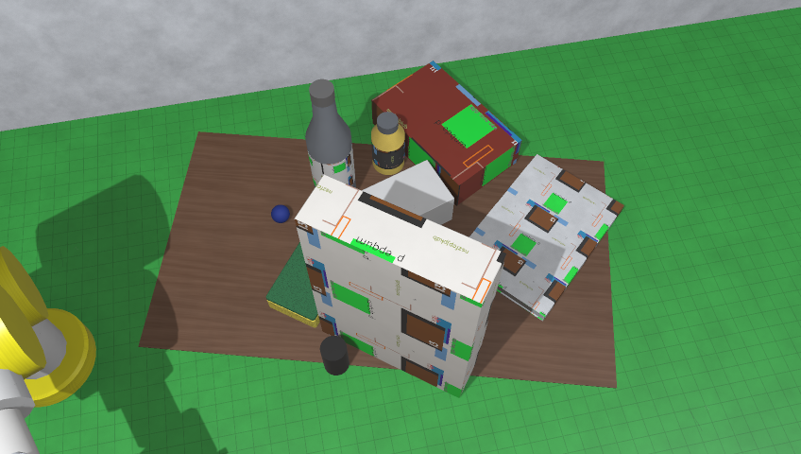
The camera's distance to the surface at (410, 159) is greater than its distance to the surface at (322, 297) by 24 centimetres.
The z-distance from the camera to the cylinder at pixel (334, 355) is 90 centimetres.
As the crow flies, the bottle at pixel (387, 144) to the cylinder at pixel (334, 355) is 31 centimetres.
